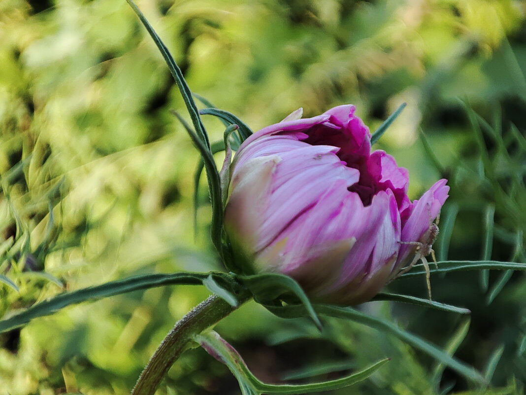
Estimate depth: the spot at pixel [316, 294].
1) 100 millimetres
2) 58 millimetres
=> 1
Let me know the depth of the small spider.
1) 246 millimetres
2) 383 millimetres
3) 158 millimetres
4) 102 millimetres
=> 4
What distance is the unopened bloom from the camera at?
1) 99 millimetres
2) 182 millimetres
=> 1
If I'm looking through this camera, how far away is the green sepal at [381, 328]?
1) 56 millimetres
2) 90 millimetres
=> 2
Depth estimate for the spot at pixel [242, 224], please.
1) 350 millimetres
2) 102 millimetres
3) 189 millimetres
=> 2
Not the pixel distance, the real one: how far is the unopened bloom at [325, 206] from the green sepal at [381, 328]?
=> 17 millimetres.
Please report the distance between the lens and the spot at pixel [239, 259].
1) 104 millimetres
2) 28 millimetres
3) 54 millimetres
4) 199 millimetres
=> 1
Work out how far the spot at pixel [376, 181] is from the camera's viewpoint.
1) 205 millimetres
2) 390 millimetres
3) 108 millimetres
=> 3
